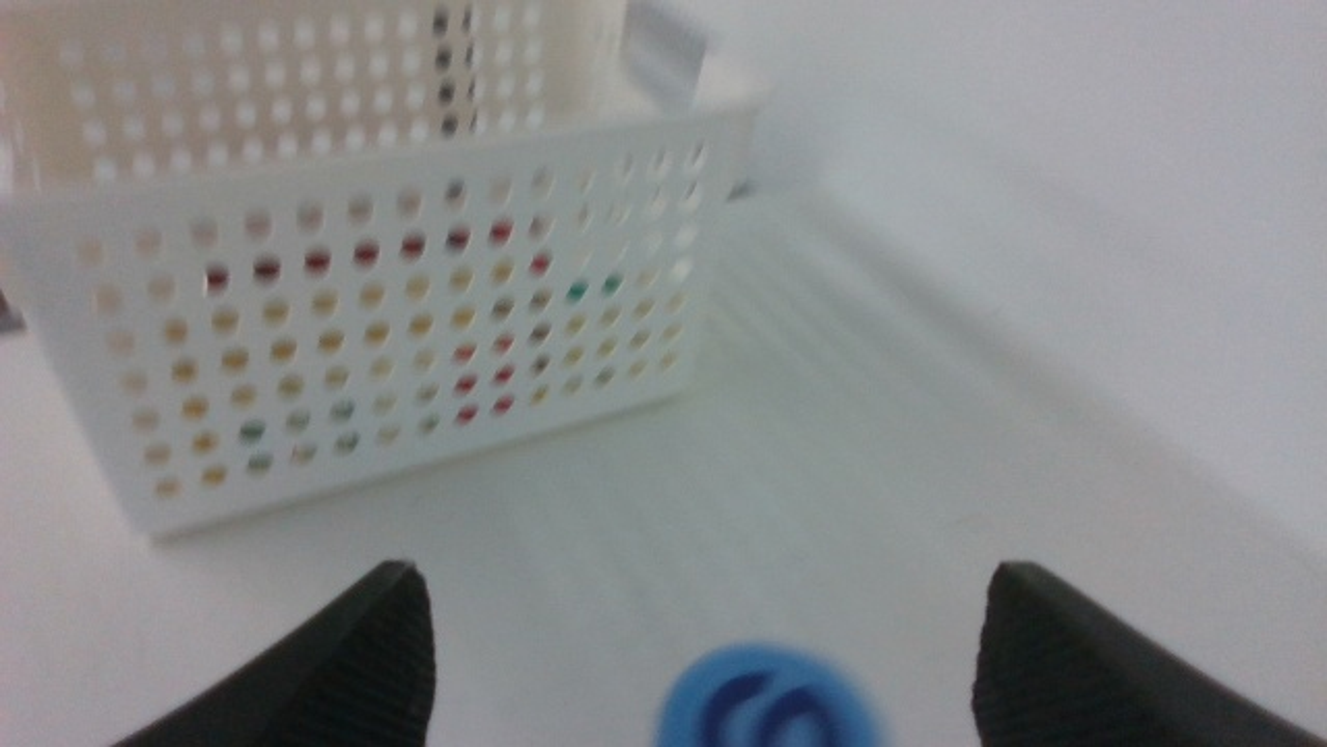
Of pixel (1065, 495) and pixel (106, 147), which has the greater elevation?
Pixel (106, 147)
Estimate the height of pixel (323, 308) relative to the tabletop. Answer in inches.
3.7 in
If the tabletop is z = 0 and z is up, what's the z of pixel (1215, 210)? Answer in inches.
4.3 in
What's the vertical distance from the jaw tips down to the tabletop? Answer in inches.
7.2 in
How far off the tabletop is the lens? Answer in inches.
11.0 in
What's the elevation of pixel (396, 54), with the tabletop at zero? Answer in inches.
4.5 in
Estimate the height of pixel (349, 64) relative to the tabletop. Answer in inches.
4.4 in
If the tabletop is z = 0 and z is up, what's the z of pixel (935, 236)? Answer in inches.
0.7 in
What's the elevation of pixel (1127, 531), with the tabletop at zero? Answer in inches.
0.0 in
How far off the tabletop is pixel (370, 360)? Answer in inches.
2.6 in
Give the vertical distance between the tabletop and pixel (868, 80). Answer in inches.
3.2 in
